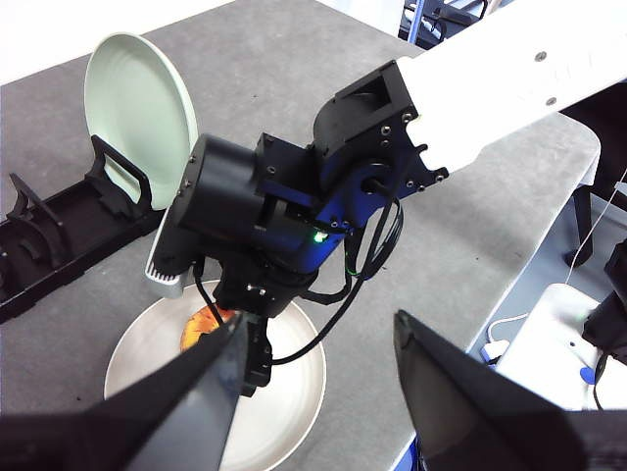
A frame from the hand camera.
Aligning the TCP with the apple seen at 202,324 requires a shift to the left.
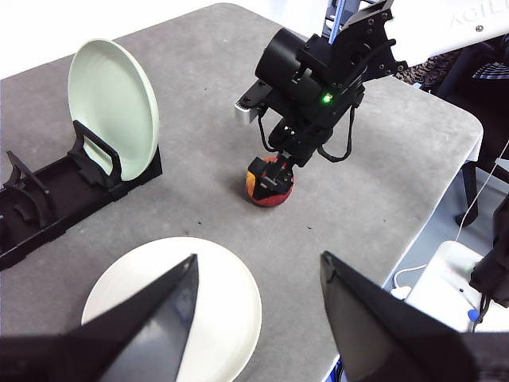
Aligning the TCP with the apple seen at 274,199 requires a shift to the right.
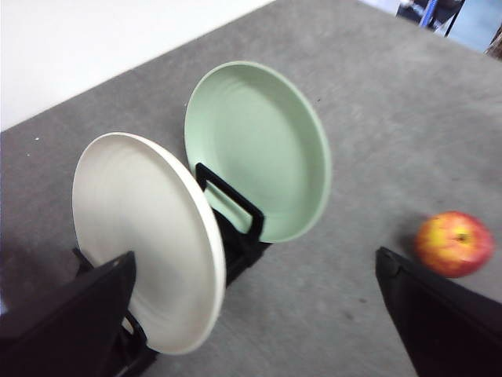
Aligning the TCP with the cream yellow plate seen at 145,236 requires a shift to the left.
